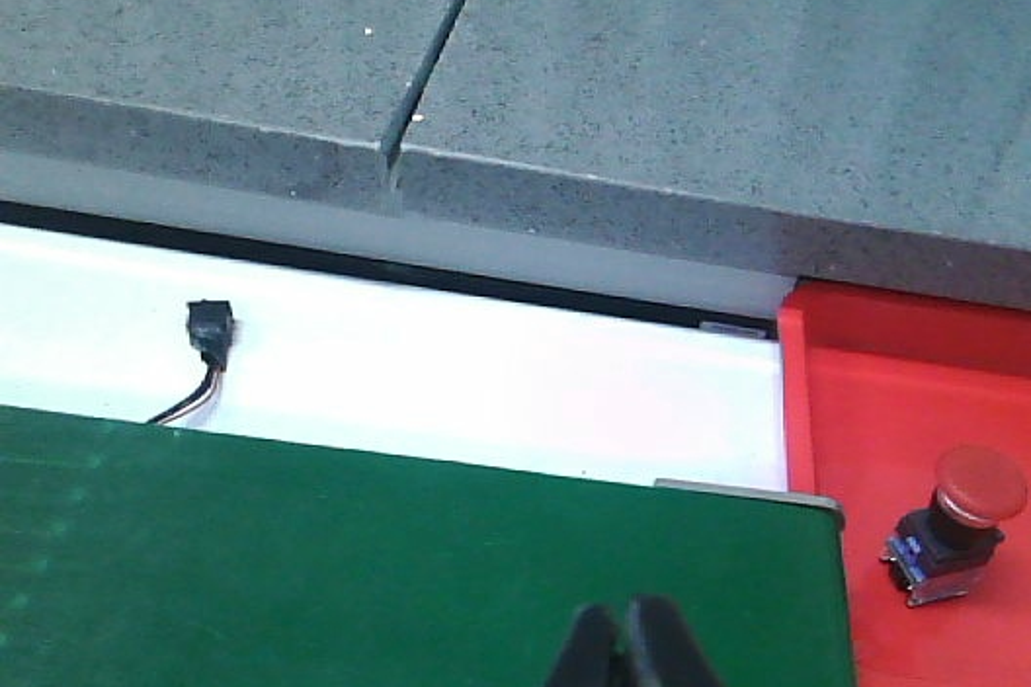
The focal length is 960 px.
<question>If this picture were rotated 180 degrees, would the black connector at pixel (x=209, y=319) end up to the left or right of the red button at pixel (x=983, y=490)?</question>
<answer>right</answer>
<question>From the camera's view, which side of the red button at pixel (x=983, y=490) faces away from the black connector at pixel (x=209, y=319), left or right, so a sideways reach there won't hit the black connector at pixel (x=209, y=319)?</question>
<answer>right</answer>
